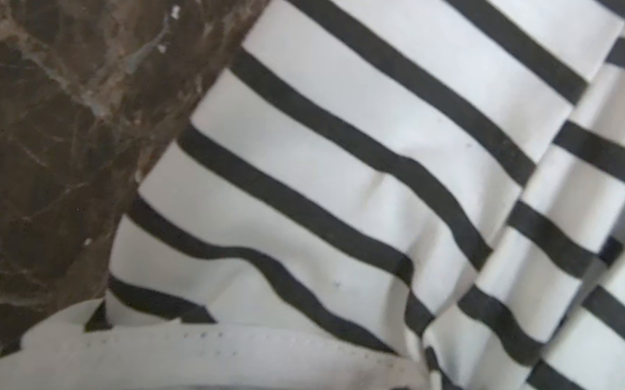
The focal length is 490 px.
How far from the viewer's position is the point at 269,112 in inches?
4.48

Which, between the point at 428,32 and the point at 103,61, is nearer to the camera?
the point at 428,32

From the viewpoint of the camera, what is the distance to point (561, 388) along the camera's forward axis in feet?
0.309

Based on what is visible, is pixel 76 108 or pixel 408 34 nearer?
pixel 408 34

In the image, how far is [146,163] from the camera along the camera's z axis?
136mm

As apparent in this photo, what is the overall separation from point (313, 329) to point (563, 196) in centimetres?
5.9

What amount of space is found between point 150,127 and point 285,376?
2.65 inches

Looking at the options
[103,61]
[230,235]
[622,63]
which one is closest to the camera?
[622,63]

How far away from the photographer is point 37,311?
14.8cm

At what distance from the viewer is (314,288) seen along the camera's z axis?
0.368 ft

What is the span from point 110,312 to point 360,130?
68mm

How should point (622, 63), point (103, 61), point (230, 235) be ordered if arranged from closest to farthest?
point (622, 63) < point (230, 235) < point (103, 61)

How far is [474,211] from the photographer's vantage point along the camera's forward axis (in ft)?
0.325

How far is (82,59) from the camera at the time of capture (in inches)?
5.52

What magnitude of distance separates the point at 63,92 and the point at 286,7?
0.066 metres

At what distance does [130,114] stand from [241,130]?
0.036 metres

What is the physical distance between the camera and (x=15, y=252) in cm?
14.9

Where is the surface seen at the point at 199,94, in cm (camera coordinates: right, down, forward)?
(-2.7, -2.4, 13.0)

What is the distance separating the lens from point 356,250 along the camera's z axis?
0.108m

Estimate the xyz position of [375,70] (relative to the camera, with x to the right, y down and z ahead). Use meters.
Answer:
(0.014, -0.025, 0.104)

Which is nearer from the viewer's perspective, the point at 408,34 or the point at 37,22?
the point at 408,34

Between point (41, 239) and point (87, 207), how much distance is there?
15mm

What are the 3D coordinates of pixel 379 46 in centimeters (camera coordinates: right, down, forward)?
(1.5, -3.0, 10.3)
